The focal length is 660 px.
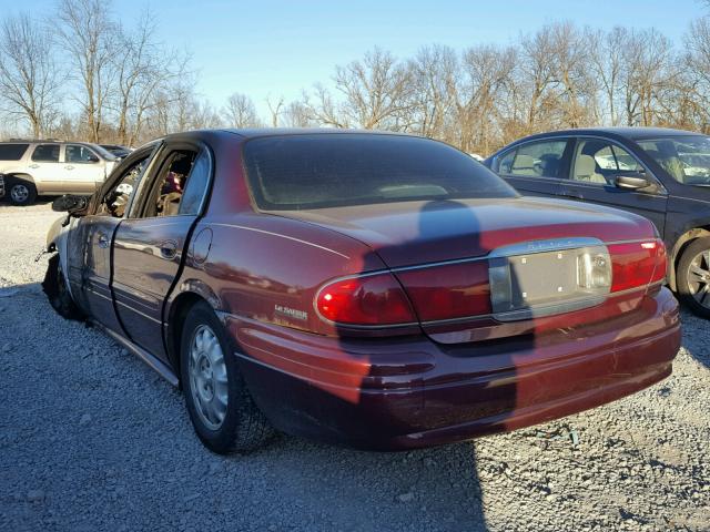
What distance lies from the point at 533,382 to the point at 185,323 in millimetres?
1690

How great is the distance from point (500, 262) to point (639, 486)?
1.18m

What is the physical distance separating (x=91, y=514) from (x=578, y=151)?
5.52 m

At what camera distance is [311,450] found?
314cm

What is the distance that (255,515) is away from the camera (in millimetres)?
2588

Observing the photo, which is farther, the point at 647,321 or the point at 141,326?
the point at 141,326

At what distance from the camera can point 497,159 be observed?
7.59 metres

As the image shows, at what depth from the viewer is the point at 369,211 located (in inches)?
112

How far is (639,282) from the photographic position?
2854mm

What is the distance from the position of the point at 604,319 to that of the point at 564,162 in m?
4.24

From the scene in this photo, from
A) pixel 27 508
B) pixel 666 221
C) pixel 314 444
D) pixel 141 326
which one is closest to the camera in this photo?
pixel 27 508

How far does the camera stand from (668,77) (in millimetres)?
31234

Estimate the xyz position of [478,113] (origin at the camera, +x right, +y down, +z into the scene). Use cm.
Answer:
(770, -949, 4097)

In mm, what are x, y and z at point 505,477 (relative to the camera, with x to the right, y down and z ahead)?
(650, 914, 2846)

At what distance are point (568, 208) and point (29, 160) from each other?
18623 mm

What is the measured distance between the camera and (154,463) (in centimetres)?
303

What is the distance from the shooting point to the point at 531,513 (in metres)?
2.56

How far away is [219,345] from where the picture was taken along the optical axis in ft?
9.71

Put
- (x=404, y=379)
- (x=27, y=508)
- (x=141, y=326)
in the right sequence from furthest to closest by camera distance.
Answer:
(x=141, y=326) > (x=27, y=508) > (x=404, y=379)

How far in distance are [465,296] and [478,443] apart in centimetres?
108

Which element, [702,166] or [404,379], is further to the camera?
[702,166]

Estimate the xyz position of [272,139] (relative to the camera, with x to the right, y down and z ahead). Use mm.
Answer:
(-434, -666, 3453)

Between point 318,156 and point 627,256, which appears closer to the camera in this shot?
point 627,256
